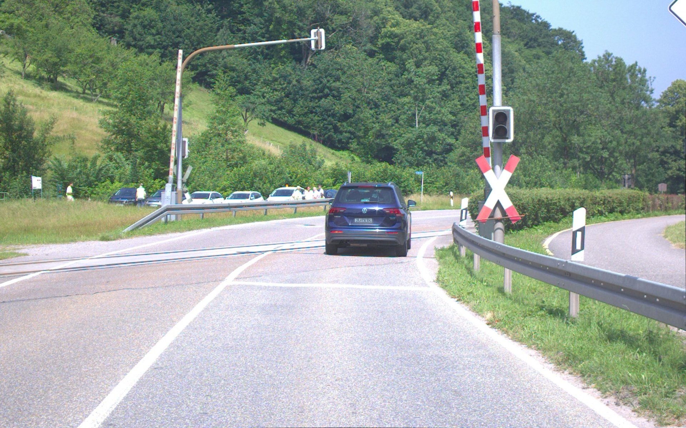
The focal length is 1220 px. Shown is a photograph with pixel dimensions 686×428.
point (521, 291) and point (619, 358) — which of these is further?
point (521, 291)

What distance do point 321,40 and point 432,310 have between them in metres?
24.2

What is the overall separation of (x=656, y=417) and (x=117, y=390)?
12.7 ft

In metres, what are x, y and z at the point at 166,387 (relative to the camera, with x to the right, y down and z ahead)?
(-1.31, 1.33, 9.18)

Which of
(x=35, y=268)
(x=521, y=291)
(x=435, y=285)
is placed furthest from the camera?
(x=35, y=268)

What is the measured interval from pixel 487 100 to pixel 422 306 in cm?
790

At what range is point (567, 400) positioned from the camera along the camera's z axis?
911 centimetres

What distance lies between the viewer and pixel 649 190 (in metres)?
47.2

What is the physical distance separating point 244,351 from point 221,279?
8317 mm

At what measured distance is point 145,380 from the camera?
31.3 ft

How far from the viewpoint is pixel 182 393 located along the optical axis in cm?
908

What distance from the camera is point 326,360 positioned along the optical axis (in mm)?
10797

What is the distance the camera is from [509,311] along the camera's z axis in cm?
1470

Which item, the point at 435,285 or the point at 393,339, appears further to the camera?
the point at 435,285

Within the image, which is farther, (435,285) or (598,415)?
(435,285)

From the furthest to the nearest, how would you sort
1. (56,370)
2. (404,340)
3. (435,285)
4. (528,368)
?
(435,285)
(404,340)
(528,368)
(56,370)

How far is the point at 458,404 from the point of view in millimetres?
8921

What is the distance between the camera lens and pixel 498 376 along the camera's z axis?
10.1 metres

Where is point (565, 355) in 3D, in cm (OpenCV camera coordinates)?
(200, 129, 1093)

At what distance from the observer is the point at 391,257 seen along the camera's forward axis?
26.6m

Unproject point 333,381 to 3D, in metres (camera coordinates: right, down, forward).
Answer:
(-0.06, 1.35, 9.68)

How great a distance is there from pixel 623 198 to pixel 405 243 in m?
19.9

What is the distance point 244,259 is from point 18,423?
17213 mm
